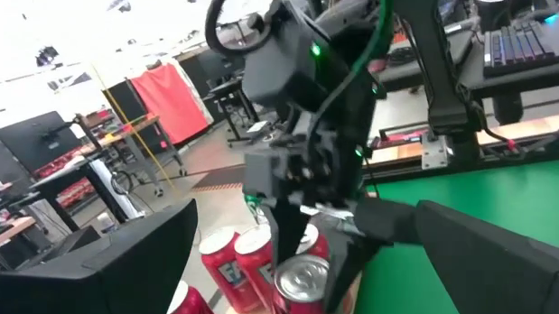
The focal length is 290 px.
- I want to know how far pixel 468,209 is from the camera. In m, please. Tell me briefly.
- Pixel 468,209 is at a depth of 0.496 metres.
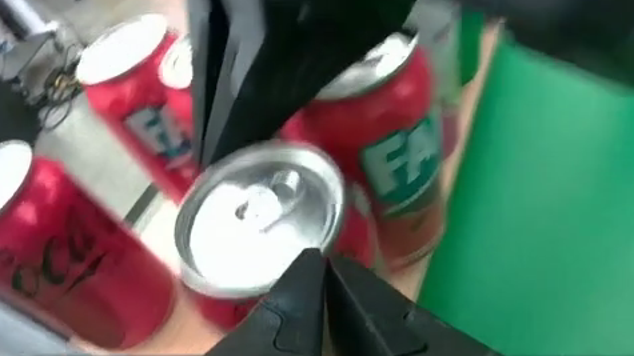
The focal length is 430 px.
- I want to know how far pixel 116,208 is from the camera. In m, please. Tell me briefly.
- Pixel 116,208 is at a depth of 1.698 metres.
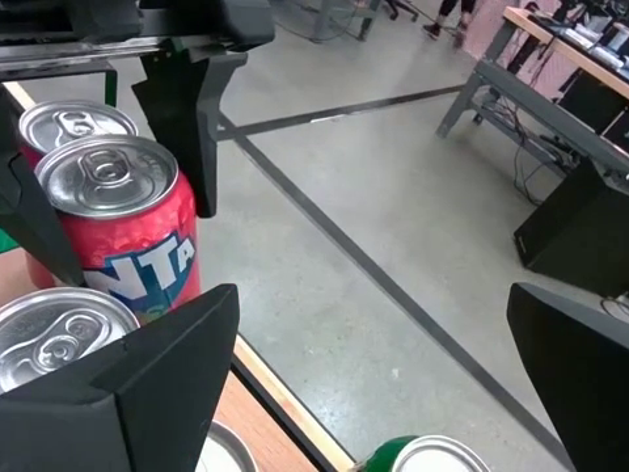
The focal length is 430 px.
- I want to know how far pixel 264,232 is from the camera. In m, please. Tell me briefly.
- Pixel 264,232 is at a depth of 1.638 metres.
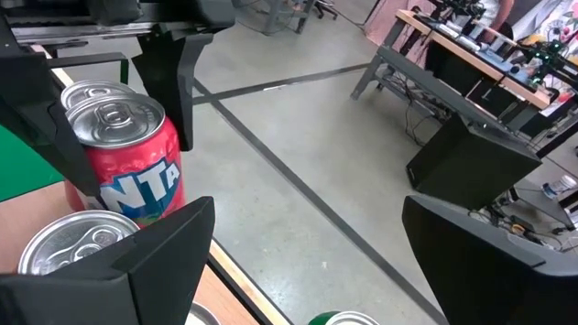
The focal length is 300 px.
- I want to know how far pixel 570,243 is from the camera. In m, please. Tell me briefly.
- Pixel 570,243 is at a depth of 2.363 metres.
